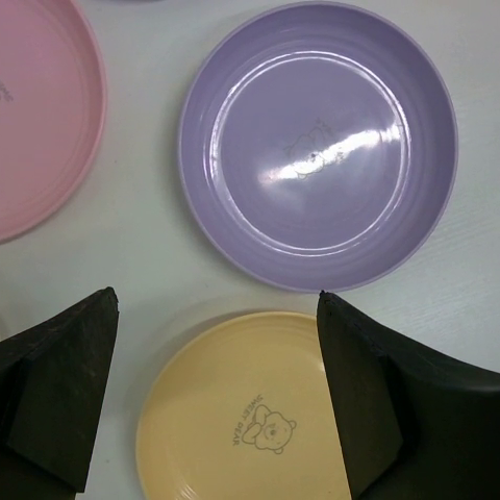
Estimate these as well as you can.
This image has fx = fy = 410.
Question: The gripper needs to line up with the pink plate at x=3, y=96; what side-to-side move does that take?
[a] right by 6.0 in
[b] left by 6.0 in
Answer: [b] left by 6.0 in

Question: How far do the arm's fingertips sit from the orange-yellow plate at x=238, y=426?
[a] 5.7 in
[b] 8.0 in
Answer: [b] 8.0 in

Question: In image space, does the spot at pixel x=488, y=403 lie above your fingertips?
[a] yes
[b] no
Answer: [b] no

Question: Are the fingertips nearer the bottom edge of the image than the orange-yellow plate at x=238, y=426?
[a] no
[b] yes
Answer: [a] no

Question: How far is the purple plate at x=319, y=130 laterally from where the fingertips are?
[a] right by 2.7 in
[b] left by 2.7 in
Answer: [a] right by 2.7 in

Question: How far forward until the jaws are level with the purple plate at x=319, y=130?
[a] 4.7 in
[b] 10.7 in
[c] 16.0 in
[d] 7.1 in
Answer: [d] 7.1 in

